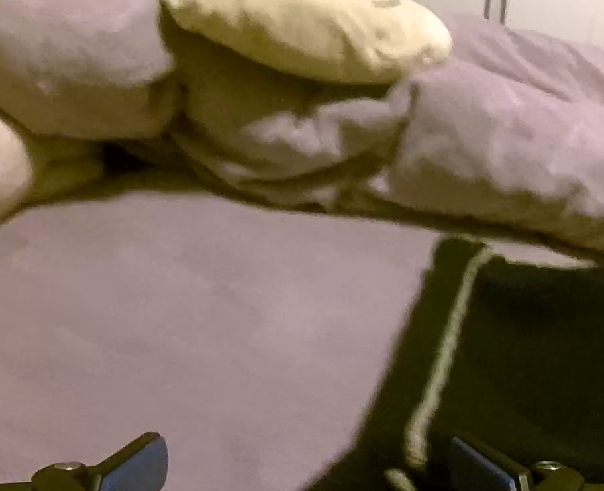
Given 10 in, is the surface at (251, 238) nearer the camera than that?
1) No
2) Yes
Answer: 1
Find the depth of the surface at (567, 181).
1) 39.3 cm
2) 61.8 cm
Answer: 1
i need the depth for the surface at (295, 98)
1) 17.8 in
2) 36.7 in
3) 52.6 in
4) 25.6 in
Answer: 1
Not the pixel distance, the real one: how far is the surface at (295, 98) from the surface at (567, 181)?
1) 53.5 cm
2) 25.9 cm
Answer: 2
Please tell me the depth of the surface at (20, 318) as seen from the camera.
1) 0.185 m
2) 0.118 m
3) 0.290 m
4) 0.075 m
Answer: 3
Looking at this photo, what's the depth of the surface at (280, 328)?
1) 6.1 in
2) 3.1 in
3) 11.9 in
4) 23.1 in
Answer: 3
